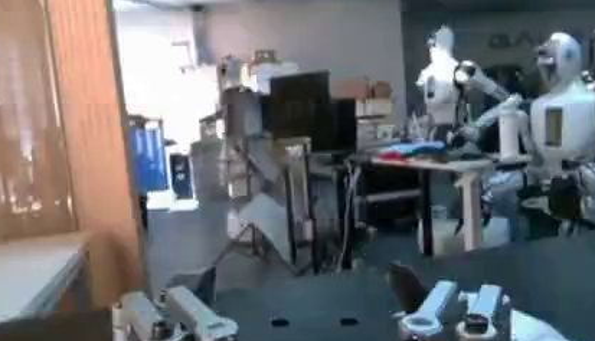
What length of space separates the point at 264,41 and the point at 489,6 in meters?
2.72

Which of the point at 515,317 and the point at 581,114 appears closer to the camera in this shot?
the point at 515,317

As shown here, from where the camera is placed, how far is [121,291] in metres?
1.17

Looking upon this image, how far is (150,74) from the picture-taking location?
551.1cm

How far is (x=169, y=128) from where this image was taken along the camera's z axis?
222.05 inches

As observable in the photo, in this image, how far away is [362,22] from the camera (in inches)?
228.55

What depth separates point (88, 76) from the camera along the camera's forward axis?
1100mm

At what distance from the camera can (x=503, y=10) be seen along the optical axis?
569.5cm

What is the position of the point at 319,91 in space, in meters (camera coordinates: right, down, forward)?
(0.114, -0.427, 2.557)

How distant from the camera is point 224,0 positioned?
5.53 m

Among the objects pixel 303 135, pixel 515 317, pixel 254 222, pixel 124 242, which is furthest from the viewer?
pixel 254 222

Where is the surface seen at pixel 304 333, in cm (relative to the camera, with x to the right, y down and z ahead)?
(0.7, 17.6, 51.7)

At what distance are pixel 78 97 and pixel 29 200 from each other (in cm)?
33.0

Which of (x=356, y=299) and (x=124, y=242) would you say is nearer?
(x=356, y=299)

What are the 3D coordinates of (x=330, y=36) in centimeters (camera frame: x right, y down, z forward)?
(40.0, -163.3, 577.4)

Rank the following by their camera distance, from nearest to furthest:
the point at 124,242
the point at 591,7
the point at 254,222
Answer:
the point at 124,242 < the point at 254,222 < the point at 591,7

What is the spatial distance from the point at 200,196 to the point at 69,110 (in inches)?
177.01

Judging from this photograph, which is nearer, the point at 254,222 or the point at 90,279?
the point at 90,279

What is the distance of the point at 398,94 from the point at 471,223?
164.10 inches

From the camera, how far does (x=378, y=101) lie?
5.91 m

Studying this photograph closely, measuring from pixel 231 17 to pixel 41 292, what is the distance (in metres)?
5.26

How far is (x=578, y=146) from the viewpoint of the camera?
76.18 inches

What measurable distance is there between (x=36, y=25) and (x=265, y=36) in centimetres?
464.4
